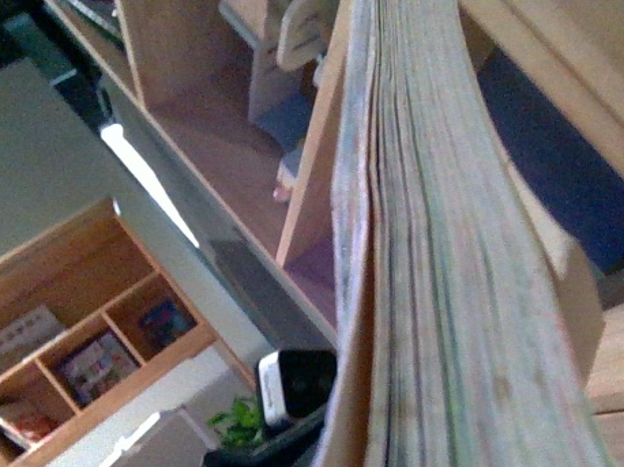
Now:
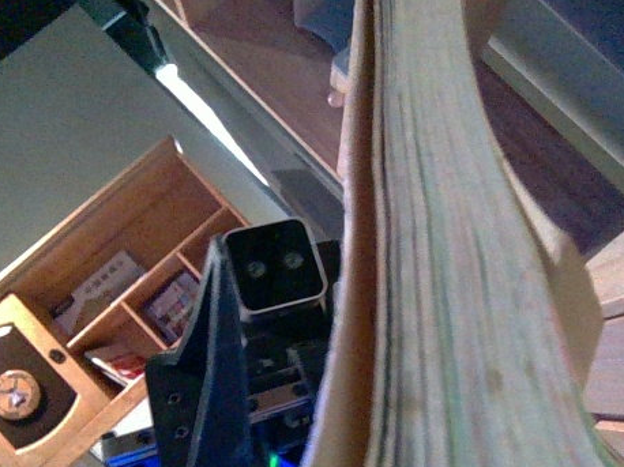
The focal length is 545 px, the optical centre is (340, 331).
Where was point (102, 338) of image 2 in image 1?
[8, 395]
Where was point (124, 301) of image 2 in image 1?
[38, 358]
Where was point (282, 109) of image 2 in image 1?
[228, 196]
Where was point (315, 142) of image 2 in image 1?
[257, 230]
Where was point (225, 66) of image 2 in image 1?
[177, 150]
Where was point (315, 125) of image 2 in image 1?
[259, 215]
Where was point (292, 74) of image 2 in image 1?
[241, 165]
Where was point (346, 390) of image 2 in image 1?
moved
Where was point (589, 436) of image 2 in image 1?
on the gripper
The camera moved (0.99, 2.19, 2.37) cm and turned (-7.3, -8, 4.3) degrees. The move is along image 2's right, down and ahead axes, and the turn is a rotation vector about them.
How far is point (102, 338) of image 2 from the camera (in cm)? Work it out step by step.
Same point in image 1: (8, 395)
Lens distortion: small
With the camera's turn undone = (8, 395) rotated by (7.3, 8, -4.3) degrees = (110, 343)
Shift in x = 110 - 102 = 8 px, too small to triangulate
Estimated depth ≈ 170.2 cm
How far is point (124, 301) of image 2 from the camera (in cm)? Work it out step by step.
Same point in image 1: (38, 358)
Lens distortion: small
With the camera's turn undone = (38, 358) rotated by (7.3, 8, -4.3) degrees = (131, 307)
Shift in x = 131 - 124 = 7 px, too small to triangulate
Estimated depth ≈ 165.8 cm
